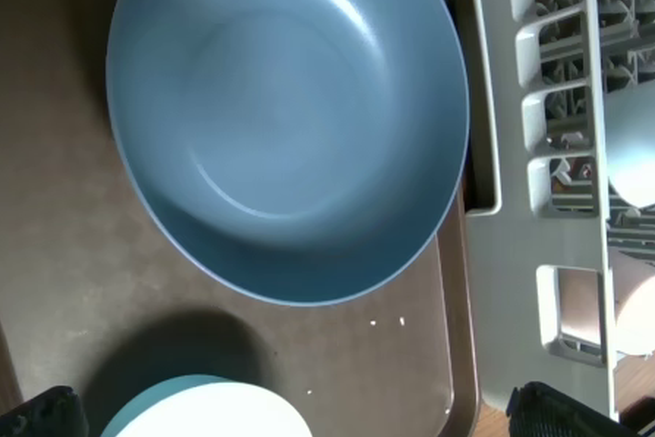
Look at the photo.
forward gap from the jaw tips along the gripper's axis to the brown tray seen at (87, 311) (centimeters) ... 12.4
left or right from the jaws to the brown tray ... left
